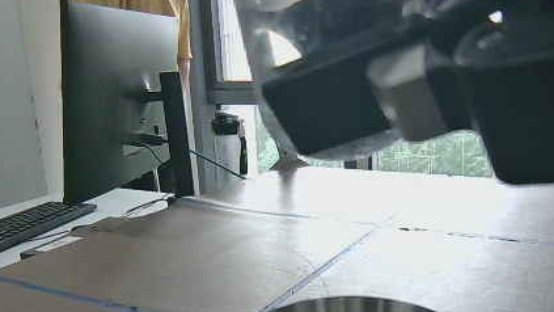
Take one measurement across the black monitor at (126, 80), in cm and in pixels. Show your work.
Real size ≈ 31.3 cm
Opposite edges: (125, 10), (128, 183)
Apparent size = sqrt((128 - 125)^2 + (183 - 10)^2) = 173 px
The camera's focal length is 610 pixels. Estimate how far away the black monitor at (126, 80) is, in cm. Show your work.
Depth = focal length * real size / apparent size = 610 * 31.3 / 173 = 110.4 cm
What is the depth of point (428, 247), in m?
0.849
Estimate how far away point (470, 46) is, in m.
0.131
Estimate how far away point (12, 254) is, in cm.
119.4
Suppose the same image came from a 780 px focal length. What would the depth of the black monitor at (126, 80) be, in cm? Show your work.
Depth = focal length * real size / apparent size = 780 * 31.3 / 173 = 141.1 cm
